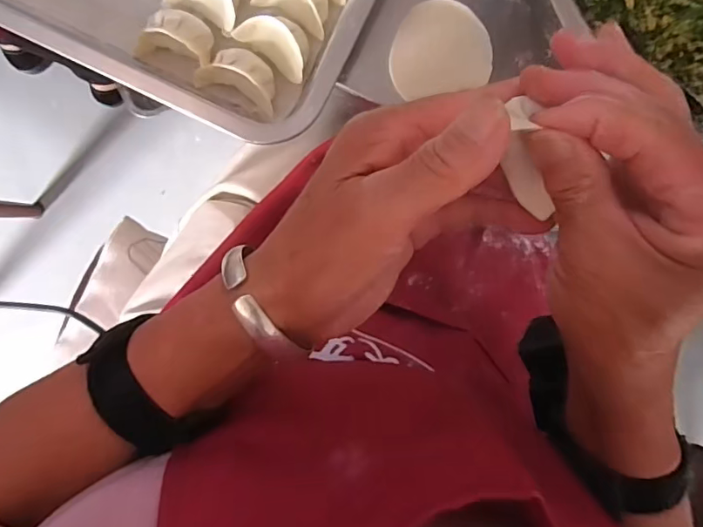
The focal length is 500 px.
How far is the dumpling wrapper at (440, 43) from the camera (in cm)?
37.1
